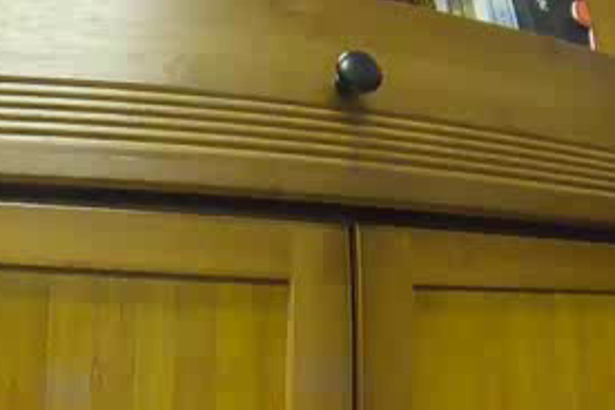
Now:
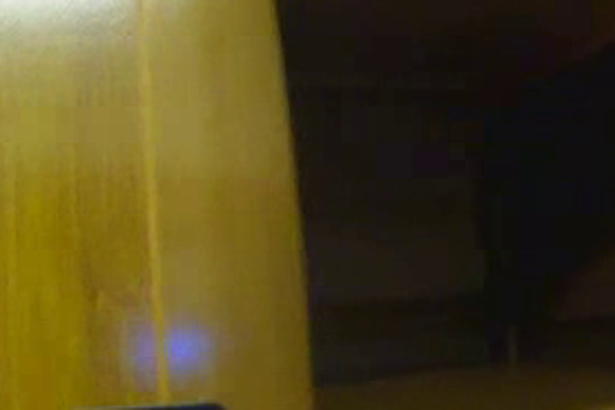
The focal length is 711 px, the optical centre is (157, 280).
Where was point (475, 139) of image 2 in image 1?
hidden
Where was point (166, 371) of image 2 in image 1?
out of view
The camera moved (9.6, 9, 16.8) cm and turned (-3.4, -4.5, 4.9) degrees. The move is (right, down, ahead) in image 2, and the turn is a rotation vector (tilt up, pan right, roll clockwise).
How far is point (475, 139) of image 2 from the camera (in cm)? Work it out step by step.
In image 1: hidden, so can't triangulate
Depth by eye ≈ 48.8 cm
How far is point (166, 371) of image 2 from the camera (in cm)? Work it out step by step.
In image 1: out of view, so can't triangulate
Depth by eye ≈ 14.6 cm
